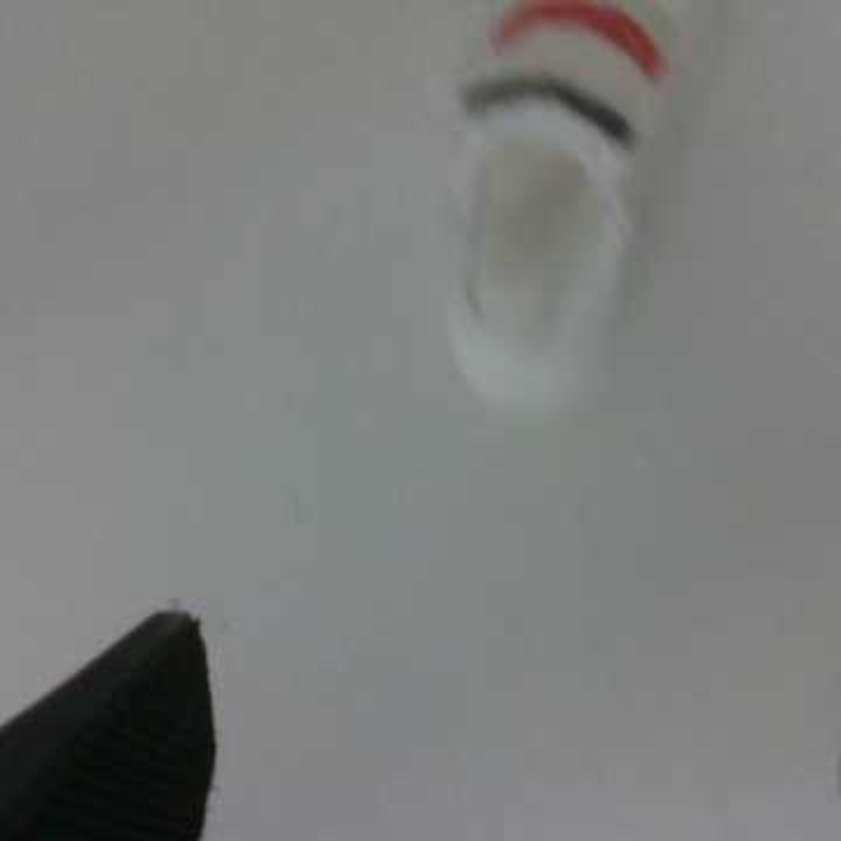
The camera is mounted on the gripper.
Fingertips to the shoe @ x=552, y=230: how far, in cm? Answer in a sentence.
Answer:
The distance separating the shoe @ x=552, y=230 from the fingertips is 18.2 cm.
